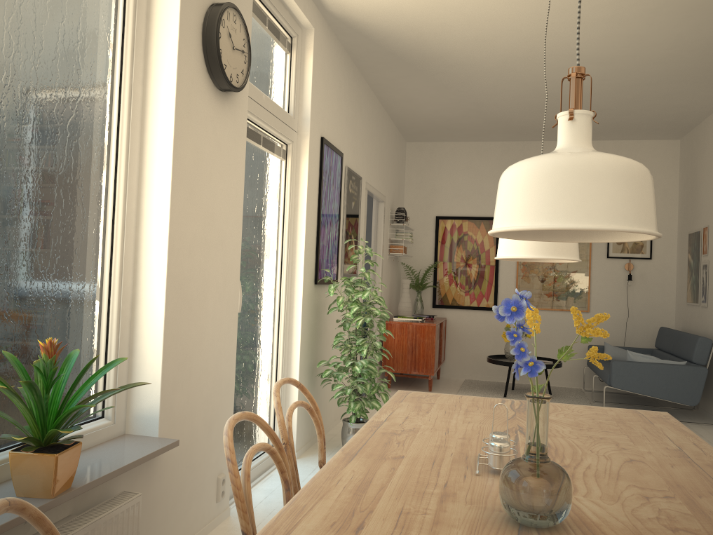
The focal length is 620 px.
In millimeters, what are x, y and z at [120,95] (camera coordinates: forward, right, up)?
(2297, -875, 638)

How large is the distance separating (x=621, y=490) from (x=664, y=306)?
6.58m

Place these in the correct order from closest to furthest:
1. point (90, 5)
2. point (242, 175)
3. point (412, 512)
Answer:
1. point (412, 512)
2. point (90, 5)
3. point (242, 175)

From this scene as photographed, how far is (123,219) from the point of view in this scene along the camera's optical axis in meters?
2.30

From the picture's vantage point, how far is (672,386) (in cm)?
544

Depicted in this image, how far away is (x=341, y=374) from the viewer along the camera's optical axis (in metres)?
4.05

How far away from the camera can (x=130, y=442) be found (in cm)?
225

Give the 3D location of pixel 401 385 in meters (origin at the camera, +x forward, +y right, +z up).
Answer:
(6.84, 0.49, -1.30)

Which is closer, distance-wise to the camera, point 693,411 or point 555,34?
point 555,34

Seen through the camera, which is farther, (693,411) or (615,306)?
(615,306)

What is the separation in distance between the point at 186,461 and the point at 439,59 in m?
3.61

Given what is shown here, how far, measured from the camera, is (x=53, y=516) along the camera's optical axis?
1789 millimetres

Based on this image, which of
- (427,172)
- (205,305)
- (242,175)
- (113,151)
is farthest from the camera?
(427,172)

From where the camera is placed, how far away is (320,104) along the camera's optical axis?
4175 millimetres

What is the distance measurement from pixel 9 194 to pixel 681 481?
188cm

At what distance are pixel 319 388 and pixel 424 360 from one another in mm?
2223

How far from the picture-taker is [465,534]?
98 centimetres

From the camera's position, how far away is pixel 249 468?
134 cm

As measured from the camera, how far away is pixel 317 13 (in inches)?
159

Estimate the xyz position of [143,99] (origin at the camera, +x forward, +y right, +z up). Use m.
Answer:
(2.38, -0.82, 0.64)

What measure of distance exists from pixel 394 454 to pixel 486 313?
6298mm

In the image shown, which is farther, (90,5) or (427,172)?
(427,172)

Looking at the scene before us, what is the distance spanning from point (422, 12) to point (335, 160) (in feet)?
3.82
